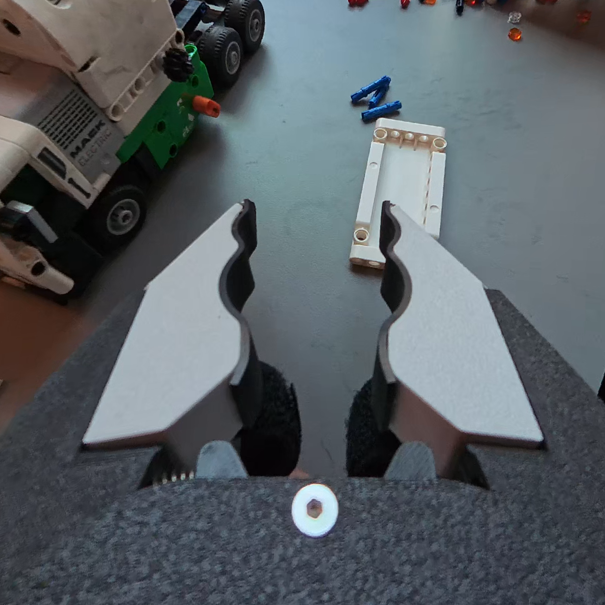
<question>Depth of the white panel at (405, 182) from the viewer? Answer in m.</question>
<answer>Roughly 0.189 metres from the viewpoint.</answer>
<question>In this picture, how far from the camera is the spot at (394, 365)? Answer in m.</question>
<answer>0.076 metres or so.</answer>
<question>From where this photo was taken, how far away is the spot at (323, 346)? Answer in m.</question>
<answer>Depth: 0.167 metres.</answer>
